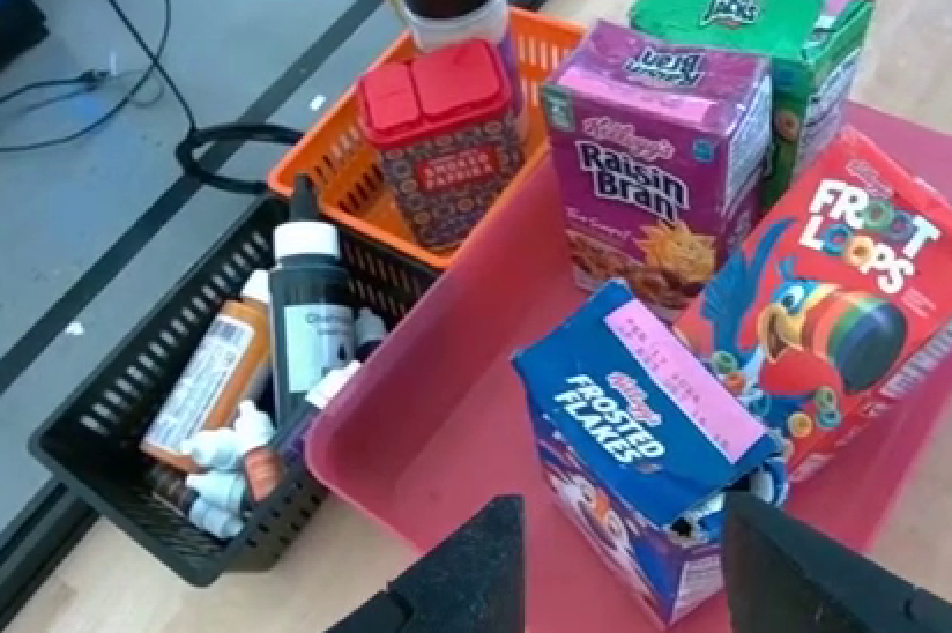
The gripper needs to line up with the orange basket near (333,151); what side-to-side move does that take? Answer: Left by 118 millimetres
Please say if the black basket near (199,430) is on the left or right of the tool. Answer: Left
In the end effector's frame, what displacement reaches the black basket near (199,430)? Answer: Left by 159 millimetres, down by 69 millimetres, forward by 194 millimetres
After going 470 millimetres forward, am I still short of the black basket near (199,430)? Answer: No
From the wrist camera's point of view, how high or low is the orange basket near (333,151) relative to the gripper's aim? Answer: Up by 40 millimetres
